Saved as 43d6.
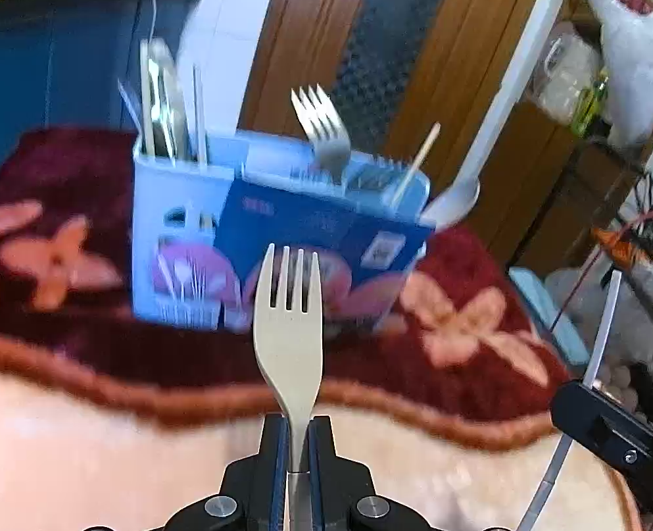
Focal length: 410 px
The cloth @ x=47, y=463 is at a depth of 14.6 centimetres.
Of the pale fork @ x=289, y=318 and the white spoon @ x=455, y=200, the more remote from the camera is the white spoon.
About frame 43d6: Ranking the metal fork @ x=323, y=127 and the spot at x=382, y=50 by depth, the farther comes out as the spot at x=382, y=50.
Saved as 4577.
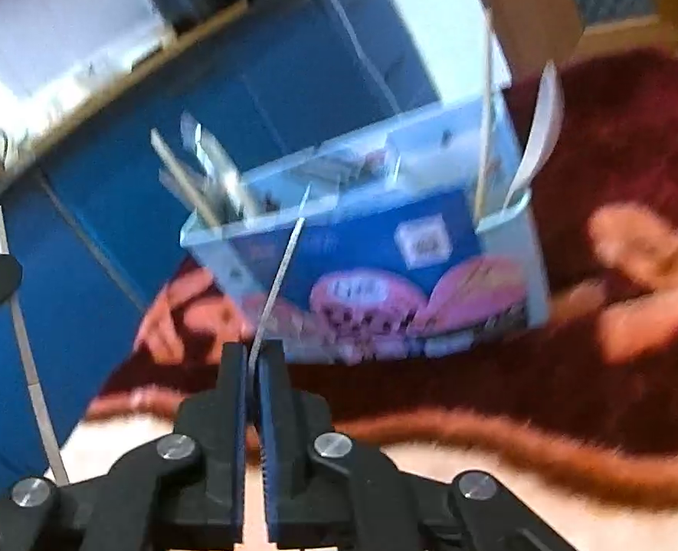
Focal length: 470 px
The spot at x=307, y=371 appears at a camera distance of 29.6 centimetres.
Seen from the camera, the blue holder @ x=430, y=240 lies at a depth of 20.1 centimetres.
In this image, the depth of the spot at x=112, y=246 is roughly 72.8 centimetres.
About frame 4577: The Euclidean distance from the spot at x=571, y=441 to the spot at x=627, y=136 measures 24.5 centimetres.
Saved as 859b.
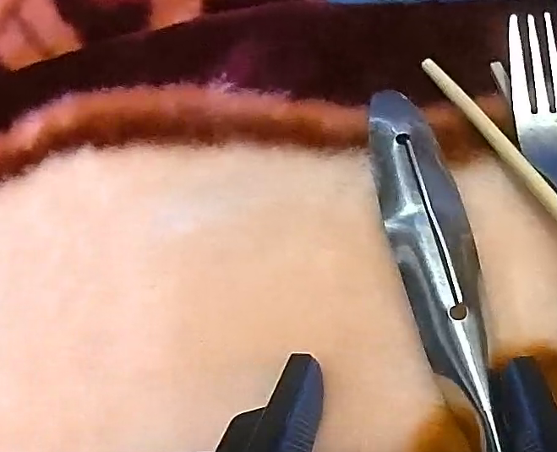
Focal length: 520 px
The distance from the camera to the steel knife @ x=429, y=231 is 12.9 centimetres.
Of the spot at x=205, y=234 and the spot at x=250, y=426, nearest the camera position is the spot at x=250, y=426.
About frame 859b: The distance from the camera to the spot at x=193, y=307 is 13.7 centimetres.
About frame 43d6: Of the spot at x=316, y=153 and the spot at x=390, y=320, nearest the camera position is the spot at x=316, y=153.
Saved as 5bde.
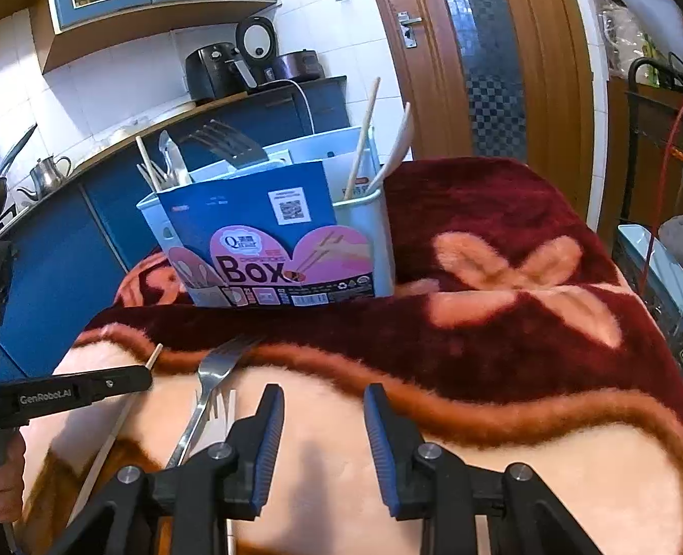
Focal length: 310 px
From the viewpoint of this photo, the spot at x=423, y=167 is 43.6 centimetres away.
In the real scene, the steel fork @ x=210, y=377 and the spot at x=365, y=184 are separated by 17.6 centimetres, point to point.
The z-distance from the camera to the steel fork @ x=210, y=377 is 17.1 centimetres.
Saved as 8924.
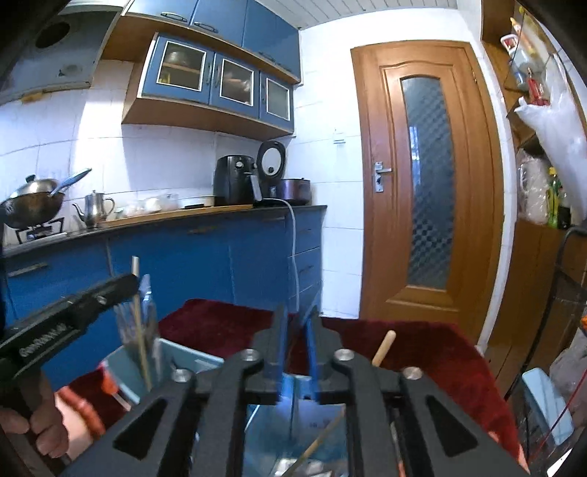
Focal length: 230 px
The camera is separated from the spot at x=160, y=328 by 35.3 centimetres.
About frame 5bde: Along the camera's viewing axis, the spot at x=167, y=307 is 27.8 centimetres out.
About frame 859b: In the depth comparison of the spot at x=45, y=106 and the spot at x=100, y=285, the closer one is the spot at x=100, y=285.
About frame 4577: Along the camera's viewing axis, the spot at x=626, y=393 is 18.3 centimetres out.
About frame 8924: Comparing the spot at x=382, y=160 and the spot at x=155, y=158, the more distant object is the spot at x=382, y=160.
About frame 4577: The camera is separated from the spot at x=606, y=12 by 104.0 centimetres.
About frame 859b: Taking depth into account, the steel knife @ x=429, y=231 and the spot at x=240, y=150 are 6.2 centimetres apart.
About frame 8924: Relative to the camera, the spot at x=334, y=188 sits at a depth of 137.8 centimetres.
